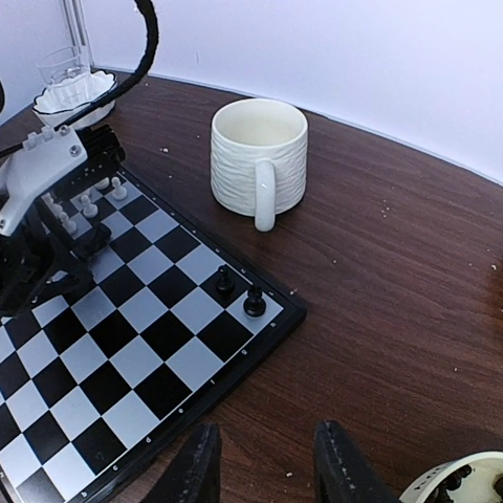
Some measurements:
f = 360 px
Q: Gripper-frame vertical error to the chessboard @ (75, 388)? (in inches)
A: The gripper's vertical error to the chessboard @ (75, 388), expressed in its own frame, is 4in down.
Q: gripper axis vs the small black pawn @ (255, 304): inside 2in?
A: No.
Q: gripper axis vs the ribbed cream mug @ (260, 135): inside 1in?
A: No.
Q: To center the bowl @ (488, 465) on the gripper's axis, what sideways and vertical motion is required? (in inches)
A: The in-plane displacement from the gripper axis to the bowl @ (488, 465) amounts to 6in right and 5in down.
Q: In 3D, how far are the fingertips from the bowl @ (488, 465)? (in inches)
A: Looks like 9in.
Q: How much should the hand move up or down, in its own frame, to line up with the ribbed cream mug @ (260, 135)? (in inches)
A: The up/down offset of the ribbed cream mug @ (260, 135) from the tool axis, in the gripper's frame, is 2in up.
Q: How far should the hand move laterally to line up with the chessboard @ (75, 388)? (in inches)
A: 6in left to line up with the chessboard @ (75, 388).
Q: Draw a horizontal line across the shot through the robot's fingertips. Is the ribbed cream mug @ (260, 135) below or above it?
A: In the shot, the ribbed cream mug @ (260, 135) is above the robot's fingertips.
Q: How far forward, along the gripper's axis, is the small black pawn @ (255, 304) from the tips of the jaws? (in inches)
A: Still 7in.
